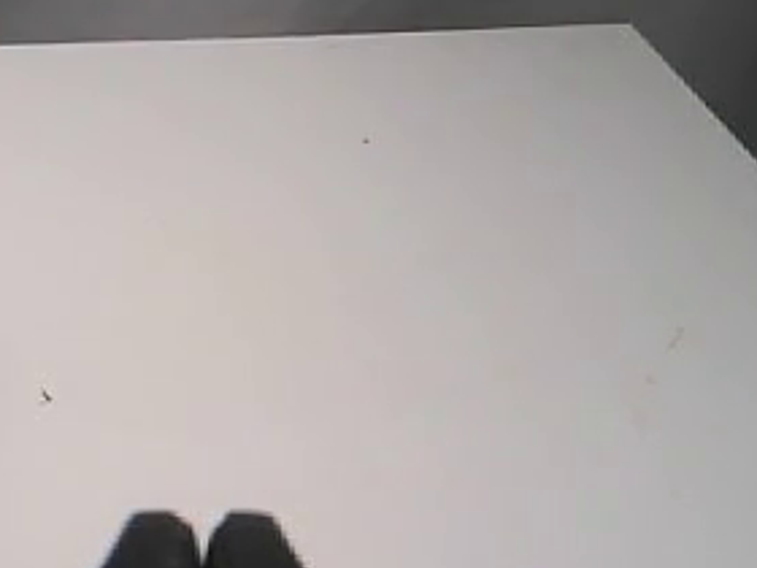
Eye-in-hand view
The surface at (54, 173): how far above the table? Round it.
0 centimetres
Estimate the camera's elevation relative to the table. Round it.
26 centimetres
